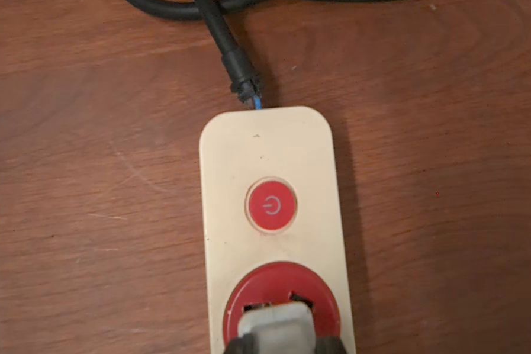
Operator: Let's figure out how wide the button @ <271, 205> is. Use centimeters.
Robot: 1.6 cm
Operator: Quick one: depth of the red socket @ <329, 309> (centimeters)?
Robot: 12.3 cm
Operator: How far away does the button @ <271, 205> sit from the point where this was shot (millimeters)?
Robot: 128 mm
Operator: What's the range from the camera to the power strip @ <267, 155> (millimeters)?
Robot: 130 mm
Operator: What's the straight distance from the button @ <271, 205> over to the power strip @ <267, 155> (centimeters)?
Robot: 1.5 cm
